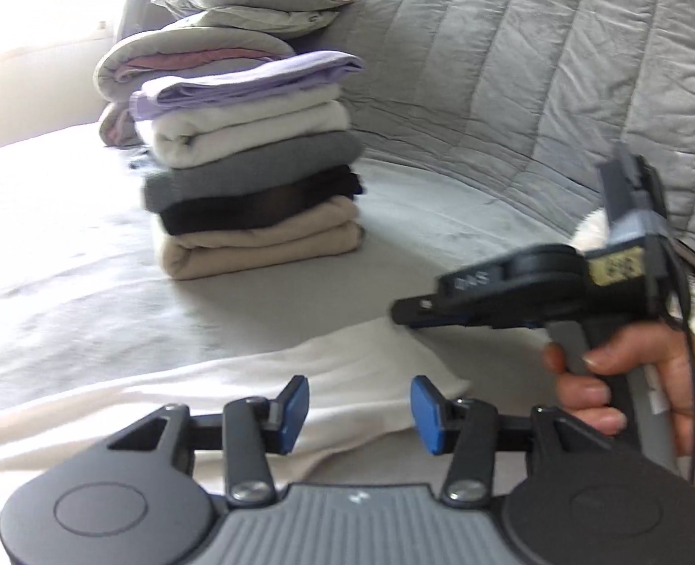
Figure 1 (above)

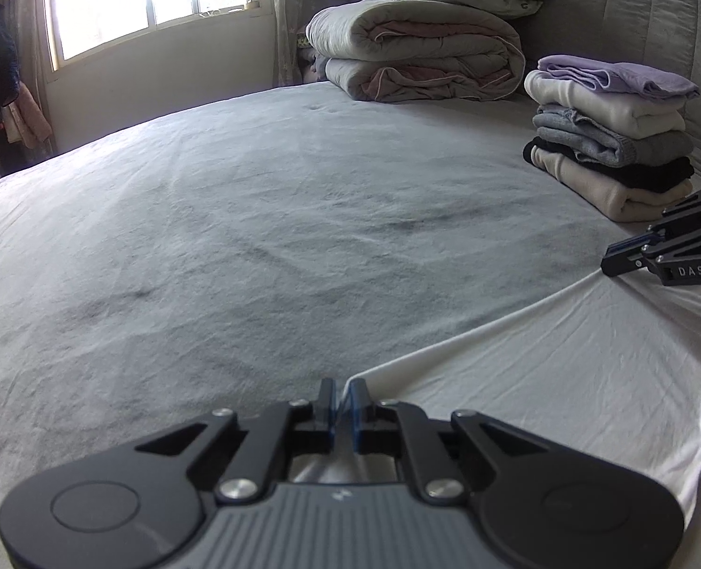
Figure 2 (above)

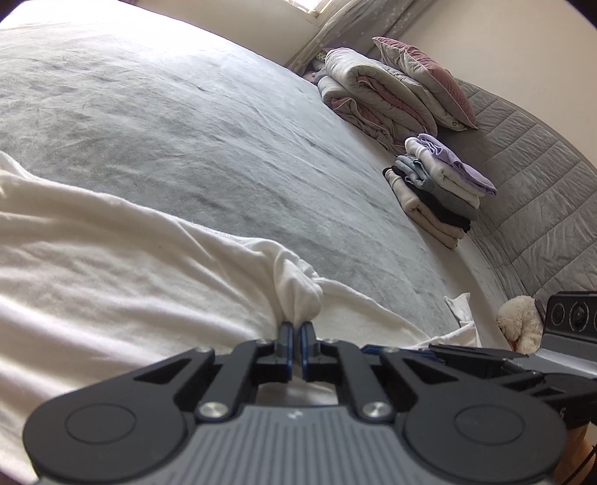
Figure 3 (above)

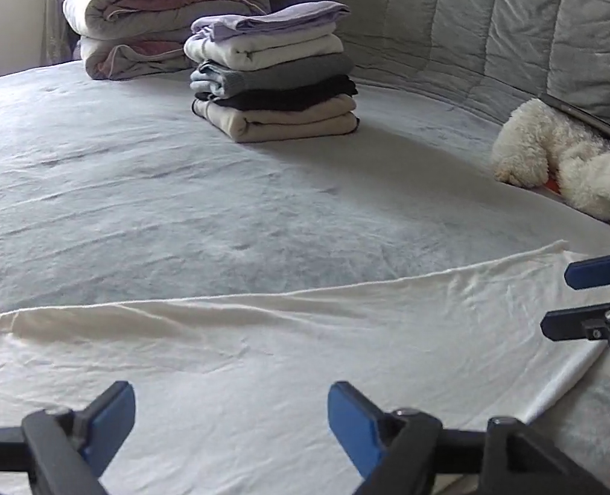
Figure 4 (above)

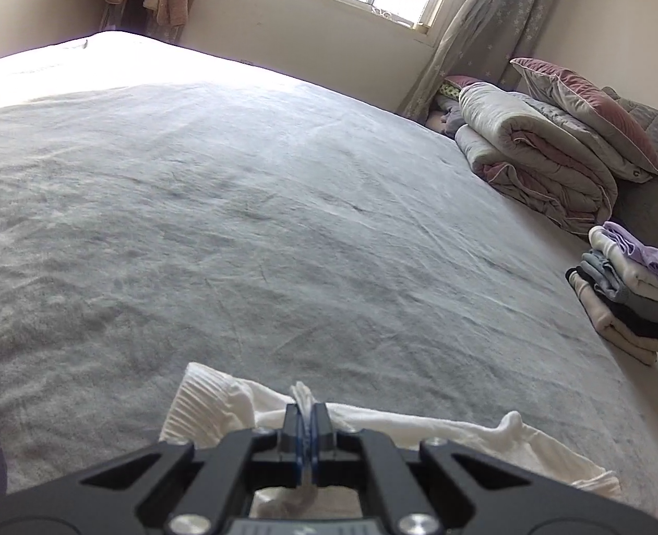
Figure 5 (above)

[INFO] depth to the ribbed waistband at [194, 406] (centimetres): 16
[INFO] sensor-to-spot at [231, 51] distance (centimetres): 222
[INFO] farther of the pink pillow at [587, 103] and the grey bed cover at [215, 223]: pink pillow
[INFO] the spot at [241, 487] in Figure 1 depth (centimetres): 6
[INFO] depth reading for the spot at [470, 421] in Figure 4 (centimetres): 21
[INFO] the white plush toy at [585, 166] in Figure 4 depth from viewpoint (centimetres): 51
